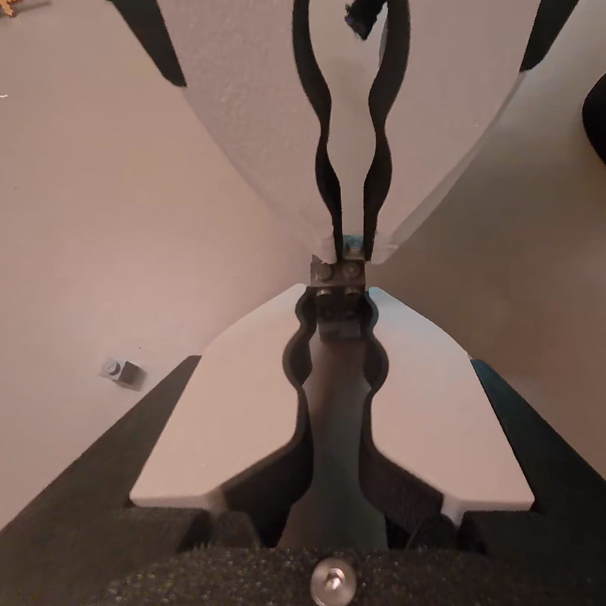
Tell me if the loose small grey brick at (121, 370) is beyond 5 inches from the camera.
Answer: Yes.
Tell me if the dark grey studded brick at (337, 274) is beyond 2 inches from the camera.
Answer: Yes.
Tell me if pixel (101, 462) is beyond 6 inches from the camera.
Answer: No.
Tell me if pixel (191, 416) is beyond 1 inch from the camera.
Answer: Yes.
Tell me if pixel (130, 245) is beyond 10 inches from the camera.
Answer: No.
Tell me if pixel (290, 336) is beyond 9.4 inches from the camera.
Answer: No.
